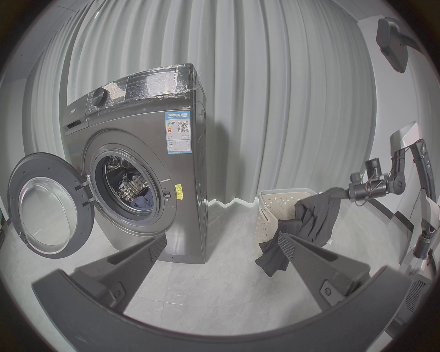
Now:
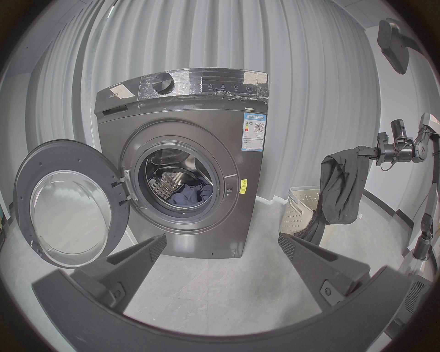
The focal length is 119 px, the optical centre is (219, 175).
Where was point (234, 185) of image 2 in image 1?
[171, 190]
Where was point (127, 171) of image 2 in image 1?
[88, 176]
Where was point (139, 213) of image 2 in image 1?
[103, 214]
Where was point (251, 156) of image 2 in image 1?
[180, 159]
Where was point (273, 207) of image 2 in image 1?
[253, 210]
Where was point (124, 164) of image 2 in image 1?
[86, 169]
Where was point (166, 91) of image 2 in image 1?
[101, 104]
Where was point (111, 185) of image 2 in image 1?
[75, 189]
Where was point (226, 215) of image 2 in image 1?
[171, 220]
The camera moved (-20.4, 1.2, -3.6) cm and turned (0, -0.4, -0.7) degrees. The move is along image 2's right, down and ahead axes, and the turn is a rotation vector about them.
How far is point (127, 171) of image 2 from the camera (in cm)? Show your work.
Match in image 1: (88, 176)
Lens distortion: too large to triangulate
Estimated depth ≈ 37.8 cm
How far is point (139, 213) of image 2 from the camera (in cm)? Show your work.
Match in image 1: (103, 214)
Lens distortion: too large to triangulate
Estimated depth ≈ 45.1 cm
